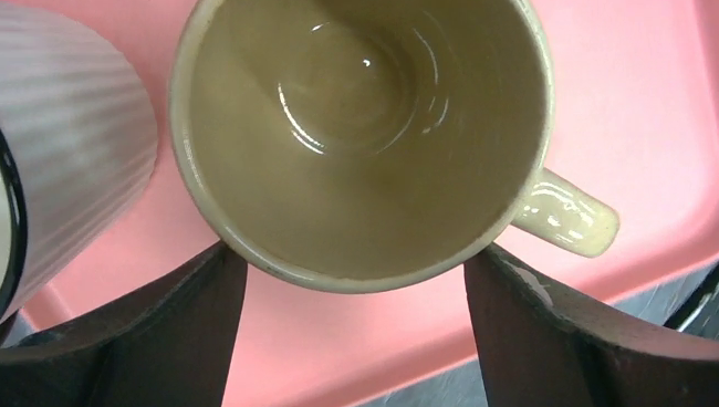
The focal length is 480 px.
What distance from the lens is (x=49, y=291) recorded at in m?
0.204

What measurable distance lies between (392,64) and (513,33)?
68mm

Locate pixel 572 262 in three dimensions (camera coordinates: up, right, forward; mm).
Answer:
(-27, 97, 218)

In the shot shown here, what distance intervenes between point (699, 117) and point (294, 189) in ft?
0.577

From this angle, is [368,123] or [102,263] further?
[102,263]

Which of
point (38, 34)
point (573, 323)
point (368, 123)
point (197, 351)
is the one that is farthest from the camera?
point (368, 123)

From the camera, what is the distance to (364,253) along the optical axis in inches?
5.03

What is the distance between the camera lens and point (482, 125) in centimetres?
13.2

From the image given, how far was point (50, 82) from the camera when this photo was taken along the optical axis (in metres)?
0.119

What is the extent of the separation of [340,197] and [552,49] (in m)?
0.107

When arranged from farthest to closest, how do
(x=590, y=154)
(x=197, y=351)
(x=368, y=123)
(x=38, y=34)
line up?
(x=590, y=154)
(x=368, y=123)
(x=38, y=34)
(x=197, y=351)

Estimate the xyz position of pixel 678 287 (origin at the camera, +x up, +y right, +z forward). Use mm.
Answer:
(-40, 153, 229)

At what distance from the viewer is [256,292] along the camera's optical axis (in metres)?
0.212

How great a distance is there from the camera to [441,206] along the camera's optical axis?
134 mm

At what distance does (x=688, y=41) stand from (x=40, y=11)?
24.2 centimetres

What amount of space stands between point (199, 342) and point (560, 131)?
0.535 feet

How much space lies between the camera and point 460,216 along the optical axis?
0.410 ft

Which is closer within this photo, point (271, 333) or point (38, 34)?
point (38, 34)

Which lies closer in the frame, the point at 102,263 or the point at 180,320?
the point at 180,320

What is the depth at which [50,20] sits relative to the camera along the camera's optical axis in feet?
0.491

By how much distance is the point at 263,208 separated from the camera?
0.414 ft

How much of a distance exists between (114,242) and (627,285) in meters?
0.226

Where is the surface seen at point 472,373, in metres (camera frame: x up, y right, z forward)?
(-0.083, 0.055, 0.236)
